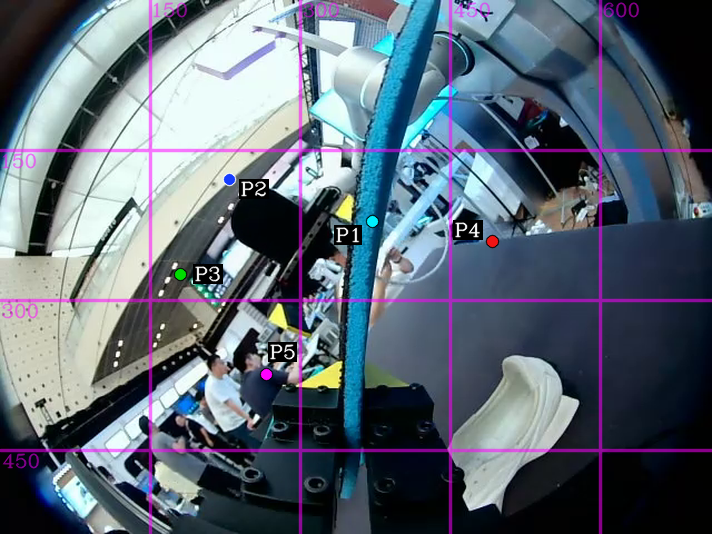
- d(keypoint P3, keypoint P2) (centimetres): 299.2
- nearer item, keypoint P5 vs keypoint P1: keypoint P1
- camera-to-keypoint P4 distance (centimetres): 61.0
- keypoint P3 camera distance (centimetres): 536.4
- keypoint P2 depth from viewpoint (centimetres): 504.3
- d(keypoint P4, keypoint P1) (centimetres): 69.3
